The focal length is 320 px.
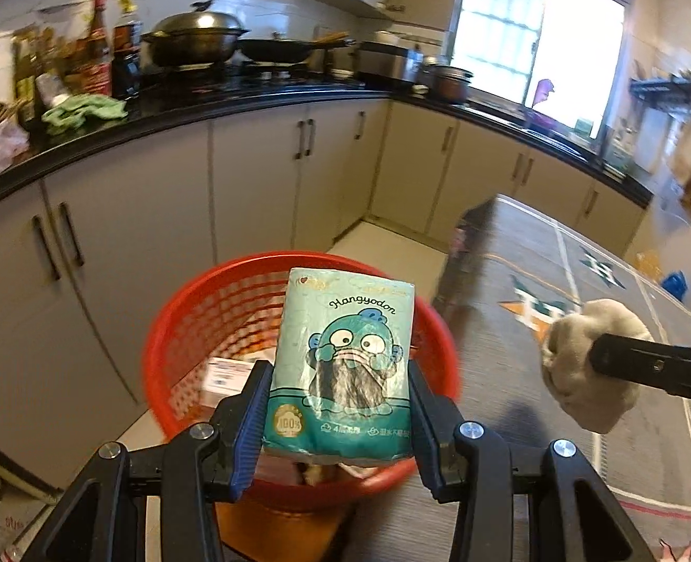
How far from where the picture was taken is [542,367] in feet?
0.466

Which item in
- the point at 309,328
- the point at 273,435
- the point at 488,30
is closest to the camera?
the point at 273,435

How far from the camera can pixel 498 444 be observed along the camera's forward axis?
0.069 m

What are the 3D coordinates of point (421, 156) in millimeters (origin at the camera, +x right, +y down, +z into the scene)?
(391, -633, 1530)

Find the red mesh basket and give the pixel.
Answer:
(213, 313)

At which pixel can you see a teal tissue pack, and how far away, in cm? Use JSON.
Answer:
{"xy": [344, 363], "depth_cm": 10.4}

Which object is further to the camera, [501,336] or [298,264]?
[298,264]

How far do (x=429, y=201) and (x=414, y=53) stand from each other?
0.807m

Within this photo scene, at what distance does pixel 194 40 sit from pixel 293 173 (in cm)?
54.1

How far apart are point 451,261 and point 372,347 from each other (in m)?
0.648

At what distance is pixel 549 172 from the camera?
1.249m

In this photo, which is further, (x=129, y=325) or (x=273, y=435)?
(x=129, y=325)

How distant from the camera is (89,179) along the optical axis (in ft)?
1.317

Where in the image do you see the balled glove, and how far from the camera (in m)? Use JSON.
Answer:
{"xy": [582, 362], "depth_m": 0.120}

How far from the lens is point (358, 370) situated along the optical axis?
0.103m

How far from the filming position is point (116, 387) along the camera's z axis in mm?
627

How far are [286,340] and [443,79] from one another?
1.932m

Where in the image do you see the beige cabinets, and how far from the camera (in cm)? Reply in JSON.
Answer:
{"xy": [255, 187], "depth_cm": 86.5}

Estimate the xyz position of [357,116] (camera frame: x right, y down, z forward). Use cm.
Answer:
(5.4, -68.5, 121.9)

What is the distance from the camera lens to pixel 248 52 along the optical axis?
0.938 m

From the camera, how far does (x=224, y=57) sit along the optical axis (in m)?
0.746
